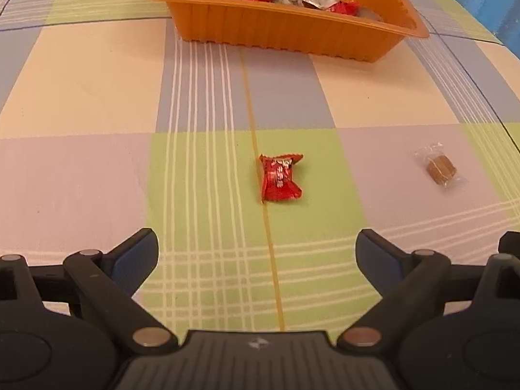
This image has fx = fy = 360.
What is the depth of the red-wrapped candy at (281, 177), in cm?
24.3
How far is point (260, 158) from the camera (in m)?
0.261
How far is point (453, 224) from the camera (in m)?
0.247
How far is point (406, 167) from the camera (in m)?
0.280
